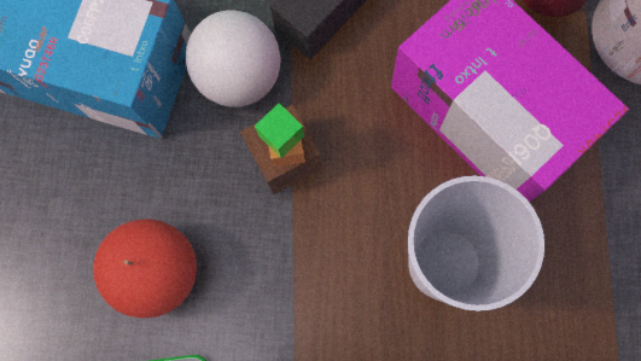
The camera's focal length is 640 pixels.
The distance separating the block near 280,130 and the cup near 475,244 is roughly 16.3 centimetres.
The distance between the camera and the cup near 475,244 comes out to 45.3 centimetres.
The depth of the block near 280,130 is 40.2 centimetres.
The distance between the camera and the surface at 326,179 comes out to 47.9 centimetres.
